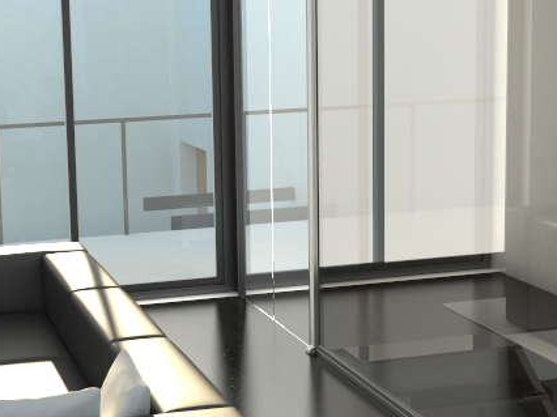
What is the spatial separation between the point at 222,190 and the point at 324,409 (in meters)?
2.26

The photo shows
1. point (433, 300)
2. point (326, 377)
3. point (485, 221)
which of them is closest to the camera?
point (485, 221)

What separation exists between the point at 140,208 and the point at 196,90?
0.80 meters

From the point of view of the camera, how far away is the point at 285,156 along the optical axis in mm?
6346

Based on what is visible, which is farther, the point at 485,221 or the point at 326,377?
the point at 326,377

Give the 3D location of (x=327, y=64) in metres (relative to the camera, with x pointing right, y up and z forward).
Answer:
(0.23, 0.70, 5.68)

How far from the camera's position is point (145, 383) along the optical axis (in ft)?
11.1

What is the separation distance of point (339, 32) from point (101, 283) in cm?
167

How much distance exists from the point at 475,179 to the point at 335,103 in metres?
1.32

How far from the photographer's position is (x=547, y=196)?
4.02 meters

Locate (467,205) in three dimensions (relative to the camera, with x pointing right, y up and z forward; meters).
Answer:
(0.71, 0.01, 4.52)

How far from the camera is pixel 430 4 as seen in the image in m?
4.66

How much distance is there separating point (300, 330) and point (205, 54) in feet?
6.06

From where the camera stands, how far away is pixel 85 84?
6852 millimetres

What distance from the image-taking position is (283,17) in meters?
6.22

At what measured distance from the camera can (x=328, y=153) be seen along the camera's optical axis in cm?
575

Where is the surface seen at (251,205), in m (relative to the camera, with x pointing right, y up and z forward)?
(-0.16, 0.02, 6.95)

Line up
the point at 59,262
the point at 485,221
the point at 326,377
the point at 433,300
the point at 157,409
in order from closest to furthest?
the point at 157,409 < the point at 485,221 < the point at 433,300 < the point at 59,262 < the point at 326,377

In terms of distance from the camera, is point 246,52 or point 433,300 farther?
point 246,52

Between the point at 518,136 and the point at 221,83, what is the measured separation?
323 centimetres

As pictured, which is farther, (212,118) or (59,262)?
(212,118)

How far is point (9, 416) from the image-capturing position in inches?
127

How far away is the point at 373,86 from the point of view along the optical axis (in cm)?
522
